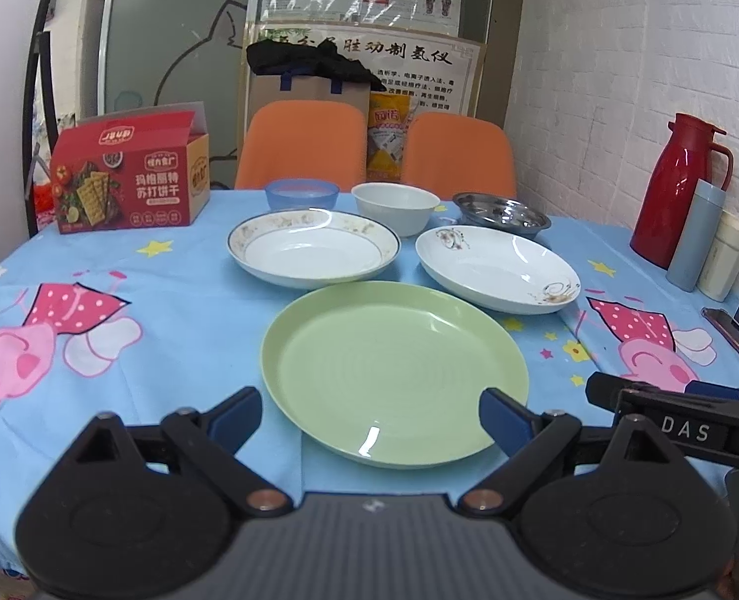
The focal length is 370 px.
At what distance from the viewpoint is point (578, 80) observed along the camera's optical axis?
82.6 cm

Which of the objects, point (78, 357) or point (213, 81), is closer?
point (78, 357)

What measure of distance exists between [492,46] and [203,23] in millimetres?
1167

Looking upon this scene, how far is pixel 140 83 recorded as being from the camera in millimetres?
1152

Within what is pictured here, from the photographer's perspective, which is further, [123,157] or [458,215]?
[458,215]

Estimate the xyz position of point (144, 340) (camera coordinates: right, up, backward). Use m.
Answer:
(-0.166, -0.029, -0.234)

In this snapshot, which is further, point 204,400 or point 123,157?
point 123,157

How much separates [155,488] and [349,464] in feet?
0.460

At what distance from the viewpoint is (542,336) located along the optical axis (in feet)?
0.981

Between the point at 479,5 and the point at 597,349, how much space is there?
4.822 feet

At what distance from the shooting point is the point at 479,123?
3.257 ft

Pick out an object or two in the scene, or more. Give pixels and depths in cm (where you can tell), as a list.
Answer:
- steel bowl (502, 212)
- red cracker box (130, 175): 38.0 cm
- green plate (394, 368): 24.9 cm
- blue bowl (302, 194)
- gold-rimmed white plate (312, 246): 39.9 cm
- white bowl (396, 207)

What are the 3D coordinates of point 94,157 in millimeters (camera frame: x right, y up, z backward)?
(-358, 185, -354)

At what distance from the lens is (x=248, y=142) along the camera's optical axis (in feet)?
3.009

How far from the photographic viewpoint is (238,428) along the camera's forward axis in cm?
10.9

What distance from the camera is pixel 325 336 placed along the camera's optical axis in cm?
26.9

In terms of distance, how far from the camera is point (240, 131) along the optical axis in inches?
50.68

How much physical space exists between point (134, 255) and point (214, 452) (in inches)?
14.79
